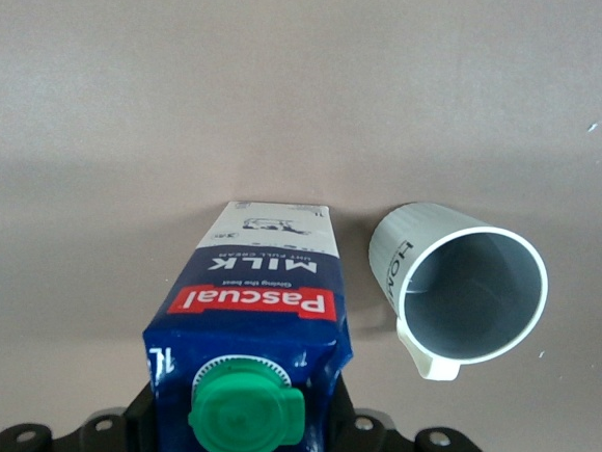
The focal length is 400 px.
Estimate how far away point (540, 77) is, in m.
0.28
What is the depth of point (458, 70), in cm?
27.7
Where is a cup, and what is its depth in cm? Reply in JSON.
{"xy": [462, 281], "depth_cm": 29.2}
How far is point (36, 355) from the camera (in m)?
0.35
